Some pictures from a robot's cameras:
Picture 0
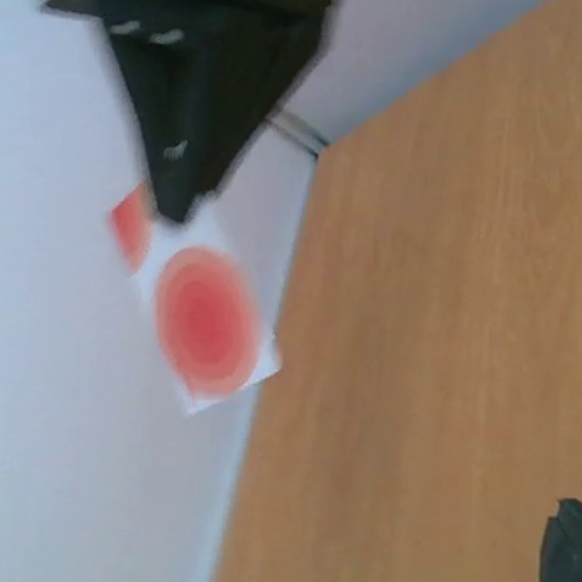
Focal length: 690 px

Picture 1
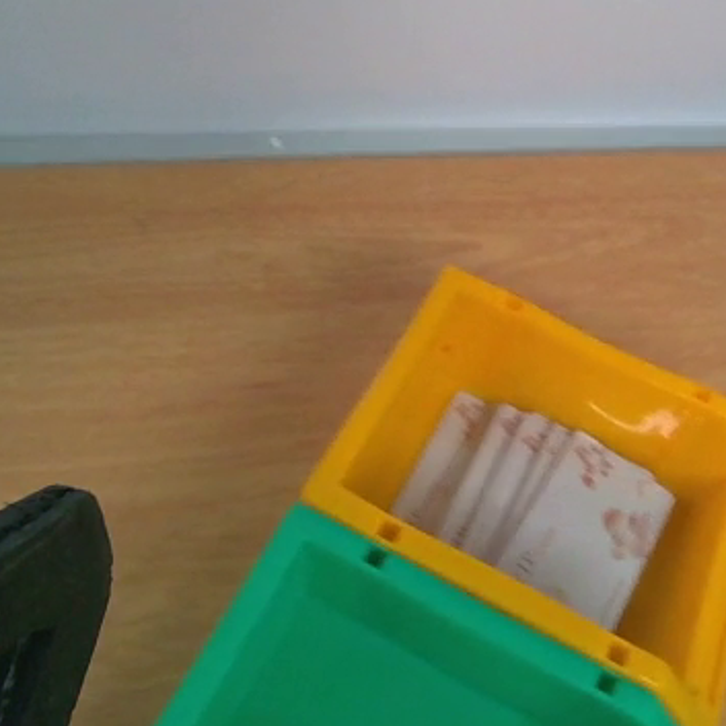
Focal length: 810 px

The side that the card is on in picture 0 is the left.
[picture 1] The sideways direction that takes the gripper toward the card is right.
